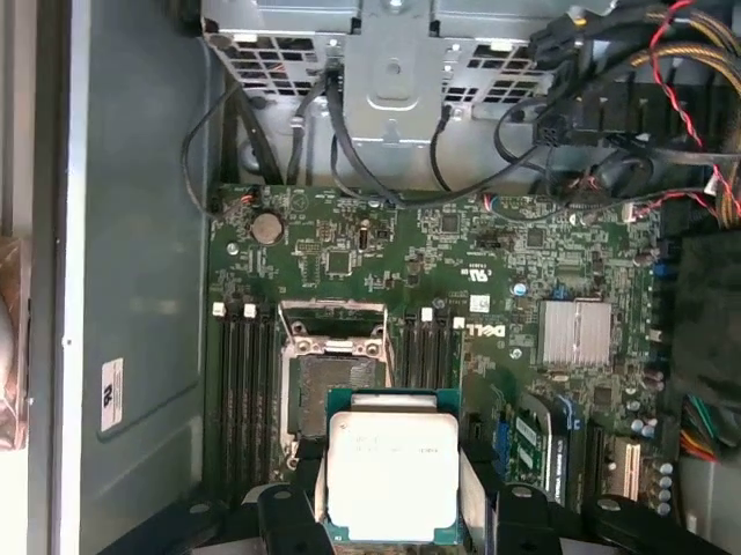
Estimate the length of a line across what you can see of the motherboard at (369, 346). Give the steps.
Real size ≈ 30.6 cm
Edge pixels: (206, 342), (651, 354)
Apparent size = √((651 − 206)² + (354 − 342)²) = 445 px
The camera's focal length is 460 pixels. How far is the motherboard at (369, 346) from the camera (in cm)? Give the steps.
Distance from the camera = focal length × real size ÷ apparent size = 460 × 30.6 ÷ 445 = 31.6 cm
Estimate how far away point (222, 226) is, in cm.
31.4
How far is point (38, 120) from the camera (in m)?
0.16
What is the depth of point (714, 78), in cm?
23.3
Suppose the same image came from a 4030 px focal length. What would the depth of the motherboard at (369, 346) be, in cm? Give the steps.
Distance from the camera = focal length × real size ÷ apparent size = 4030 × 30.6 ÷ 445 = 277.1 cm
